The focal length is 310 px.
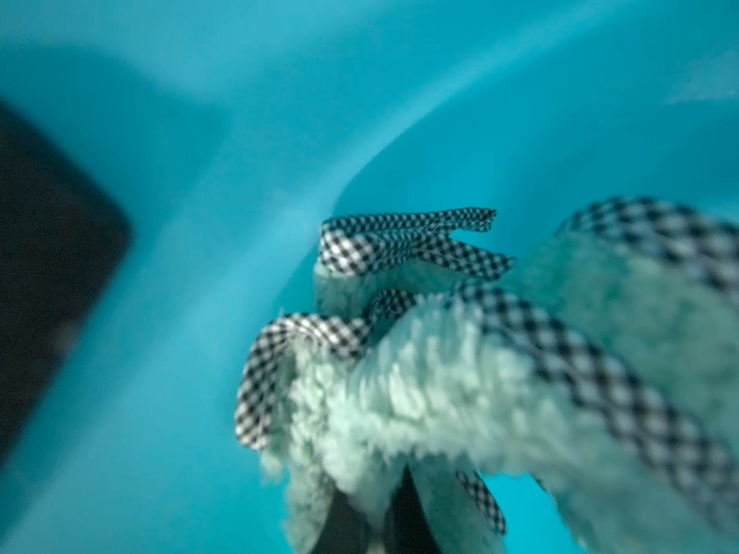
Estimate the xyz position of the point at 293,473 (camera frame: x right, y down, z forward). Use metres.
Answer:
(-0.022, 0.054, 0.092)

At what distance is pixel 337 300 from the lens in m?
0.09

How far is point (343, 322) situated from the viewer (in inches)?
3.36

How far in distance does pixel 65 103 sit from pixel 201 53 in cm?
2.6

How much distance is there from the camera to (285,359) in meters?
0.09

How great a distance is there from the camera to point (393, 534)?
0.06 m

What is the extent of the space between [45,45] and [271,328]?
67 millimetres

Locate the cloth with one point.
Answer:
(427, 398)

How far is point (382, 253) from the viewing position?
8.7 cm

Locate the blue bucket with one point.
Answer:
(178, 249)

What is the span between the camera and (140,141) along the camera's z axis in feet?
0.21

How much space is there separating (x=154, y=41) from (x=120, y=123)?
16 mm

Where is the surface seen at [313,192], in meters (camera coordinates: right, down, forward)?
(-0.014, -0.020, 0.078)

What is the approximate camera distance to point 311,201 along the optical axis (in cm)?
7.9

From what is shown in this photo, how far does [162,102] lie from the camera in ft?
0.20
